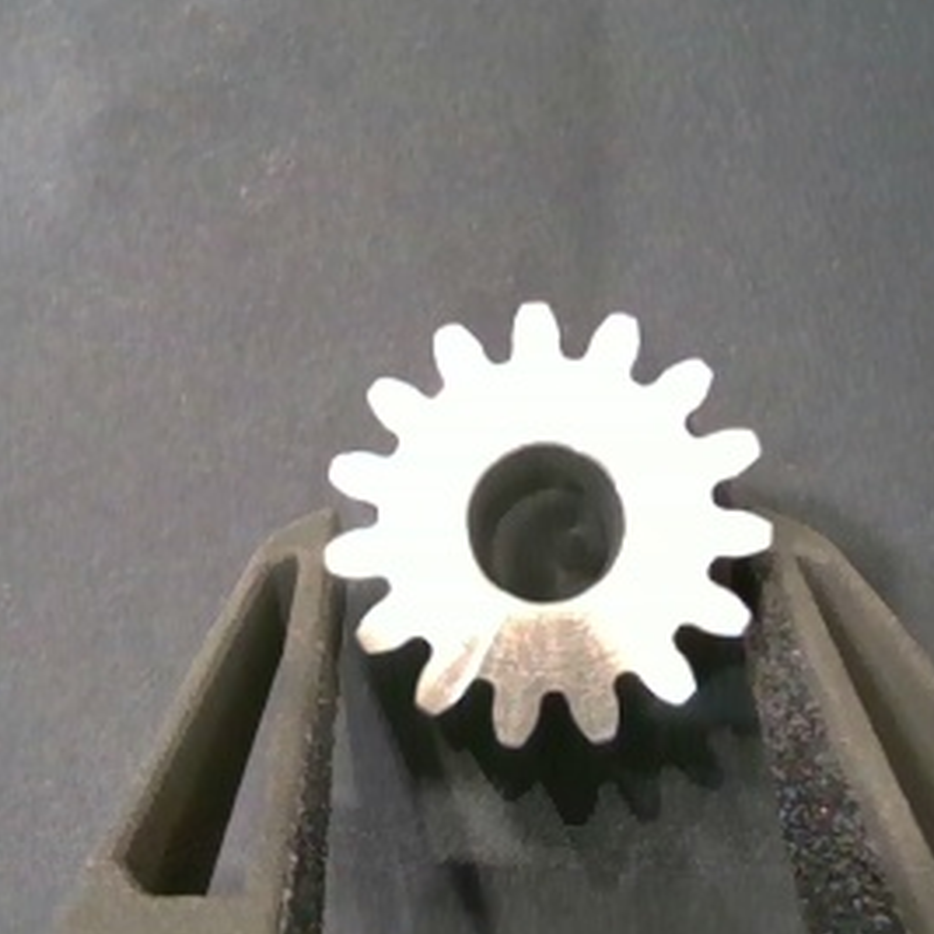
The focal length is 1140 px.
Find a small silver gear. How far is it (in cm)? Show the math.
Location: (550, 463)
Edge pixels: (425, 641), (708, 375)
Span in pixels = sqrt((708 - 425)^2 + (641 - 375)^2) = 388 px
Physical span ≈ 3.7 cm
Distance = focal length * physical span / span in pixels = 1140 * 3.7 / 388 = 10.9 cm
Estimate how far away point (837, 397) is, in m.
0.129
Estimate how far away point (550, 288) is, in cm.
13.2
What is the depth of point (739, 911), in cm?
12.9
